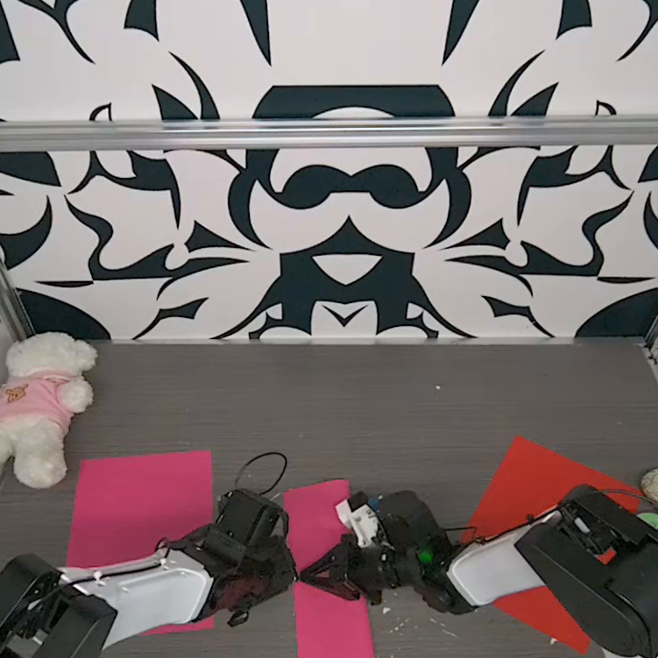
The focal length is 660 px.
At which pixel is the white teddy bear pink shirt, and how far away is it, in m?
(25, 422), 1.015 m
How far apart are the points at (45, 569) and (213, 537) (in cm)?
24.8
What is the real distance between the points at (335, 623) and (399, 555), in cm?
13.7
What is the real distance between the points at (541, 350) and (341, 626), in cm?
67.4
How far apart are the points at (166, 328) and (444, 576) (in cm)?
73.9
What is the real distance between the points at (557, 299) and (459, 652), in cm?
66.6
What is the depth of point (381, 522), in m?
0.814
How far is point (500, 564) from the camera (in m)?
0.656
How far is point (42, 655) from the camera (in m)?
0.460
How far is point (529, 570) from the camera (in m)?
0.580
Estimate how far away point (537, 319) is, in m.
1.245
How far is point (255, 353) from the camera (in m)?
1.259
